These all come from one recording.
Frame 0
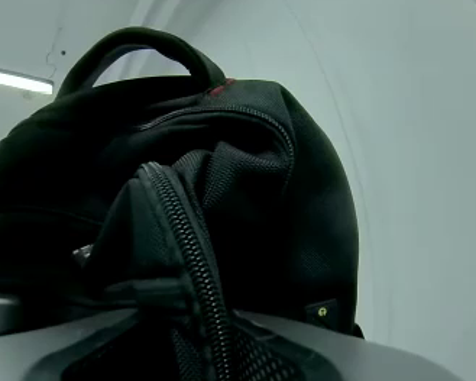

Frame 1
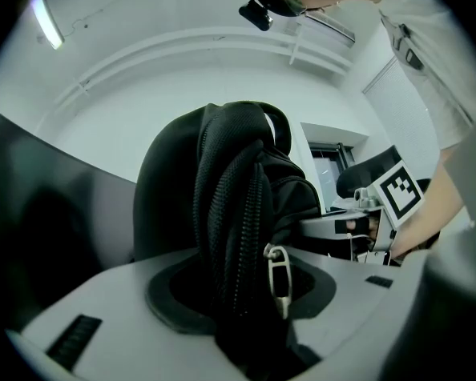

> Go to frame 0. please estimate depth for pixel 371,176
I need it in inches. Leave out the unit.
21.6
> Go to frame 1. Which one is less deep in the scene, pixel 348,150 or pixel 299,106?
pixel 299,106
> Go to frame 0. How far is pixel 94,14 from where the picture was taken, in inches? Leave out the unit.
62.2
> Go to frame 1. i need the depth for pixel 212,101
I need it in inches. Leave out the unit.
36.3
